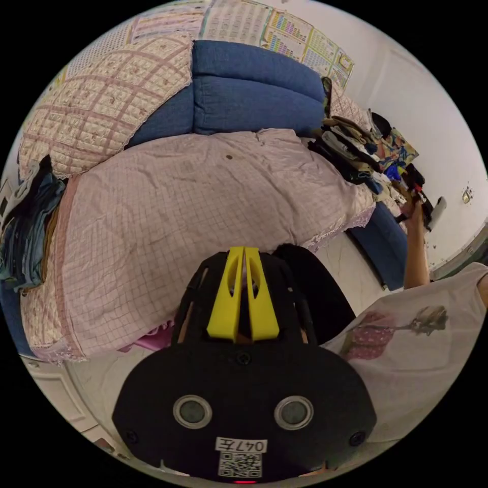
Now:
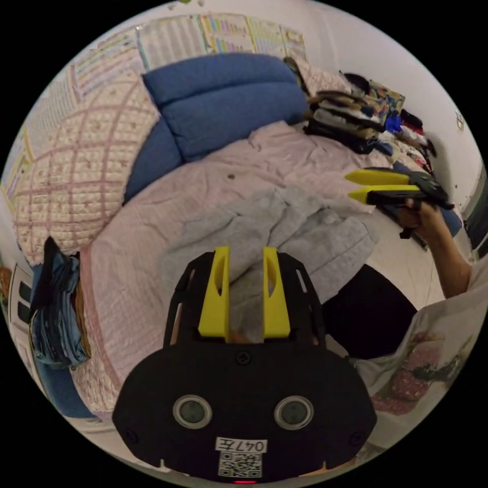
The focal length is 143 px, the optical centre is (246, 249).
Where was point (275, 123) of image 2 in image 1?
[286, 129]
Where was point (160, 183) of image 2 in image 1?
[166, 141]
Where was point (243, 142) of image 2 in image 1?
[251, 134]
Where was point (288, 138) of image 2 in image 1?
[291, 145]
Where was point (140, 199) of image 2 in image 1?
[143, 148]
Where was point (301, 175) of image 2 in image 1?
[287, 176]
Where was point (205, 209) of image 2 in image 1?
[196, 173]
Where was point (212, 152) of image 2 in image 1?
[221, 132]
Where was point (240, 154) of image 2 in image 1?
[244, 142]
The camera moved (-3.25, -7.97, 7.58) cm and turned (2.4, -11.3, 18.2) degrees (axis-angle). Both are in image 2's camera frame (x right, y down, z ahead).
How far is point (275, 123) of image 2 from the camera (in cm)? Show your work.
Same point in image 1: (286, 129)
Lens distortion: too large to triangulate
Estimated depth ≈ 85.2 cm
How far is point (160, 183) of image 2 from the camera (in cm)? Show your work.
Same point in image 1: (166, 141)
Lens distortion: too large to triangulate
Estimated depth ≈ 68.5 cm
